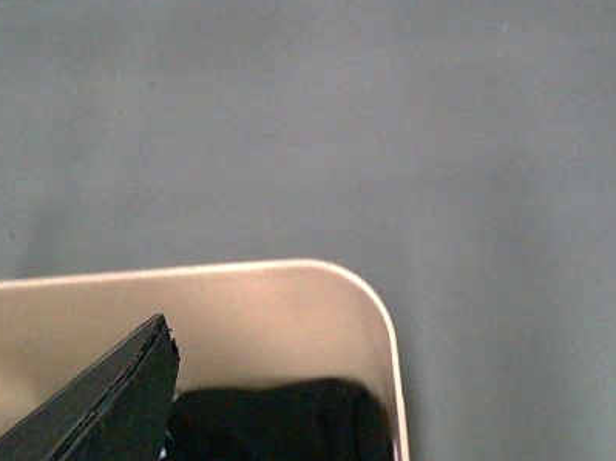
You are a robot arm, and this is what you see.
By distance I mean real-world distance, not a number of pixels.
Q1. Between pixel (287,205) and pixel (504,429), what's the distance?
A1. 29.4 centimeters

Q2. Pixel (488,310) or pixel (235,159), farther from camera?
A2. pixel (235,159)

Q3. How far is pixel (517,34) from where the picture was taken?
A3. 71.0 centimeters

Q4. which is nearer, pixel (504,429) or pixel (396,30)
A4. pixel (504,429)

Q5. How far is pixel (130,356) to pixel (488,310)?
A5. 49.4 centimeters

